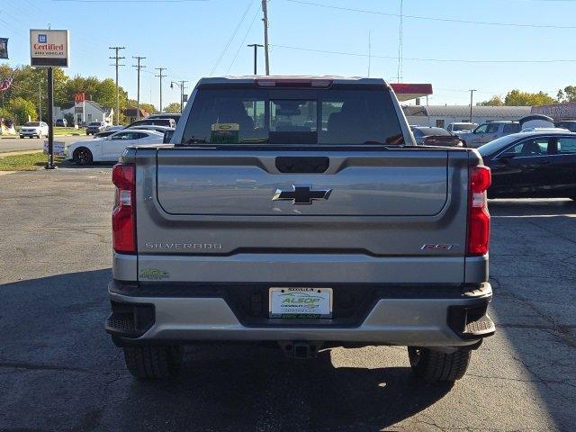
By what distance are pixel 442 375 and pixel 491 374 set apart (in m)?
0.56

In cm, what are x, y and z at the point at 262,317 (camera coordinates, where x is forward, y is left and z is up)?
(393, 14, -56)

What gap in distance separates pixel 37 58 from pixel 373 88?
22968 millimetres

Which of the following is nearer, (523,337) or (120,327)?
(120,327)

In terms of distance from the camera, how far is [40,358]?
5.32 metres

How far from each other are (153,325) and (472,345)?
1.80 metres

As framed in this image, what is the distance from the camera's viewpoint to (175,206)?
12.5 feet

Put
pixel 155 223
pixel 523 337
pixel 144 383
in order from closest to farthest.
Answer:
pixel 155 223, pixel 144 383, pixel 523 337

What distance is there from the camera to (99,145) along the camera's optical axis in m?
27.9

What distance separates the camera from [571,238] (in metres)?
11.3

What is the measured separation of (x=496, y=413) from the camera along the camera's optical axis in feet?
14.3

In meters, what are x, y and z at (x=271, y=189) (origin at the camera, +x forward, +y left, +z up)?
(3.77, 0.09, 0.14)

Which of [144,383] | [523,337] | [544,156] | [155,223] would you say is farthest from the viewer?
[544,156]

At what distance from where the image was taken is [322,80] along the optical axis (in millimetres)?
5324

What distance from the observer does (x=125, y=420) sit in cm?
418

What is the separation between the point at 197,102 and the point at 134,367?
2.05 meters

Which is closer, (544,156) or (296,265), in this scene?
(296,265)

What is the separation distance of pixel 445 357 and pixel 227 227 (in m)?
1.76

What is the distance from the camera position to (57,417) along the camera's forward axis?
4250 millimetres

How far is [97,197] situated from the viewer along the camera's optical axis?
54.3 ft

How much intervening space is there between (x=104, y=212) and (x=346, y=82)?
30.4 feet

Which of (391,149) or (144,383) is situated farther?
(144,383)

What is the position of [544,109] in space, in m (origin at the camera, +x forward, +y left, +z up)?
(71.94, -25.73, 10.72)
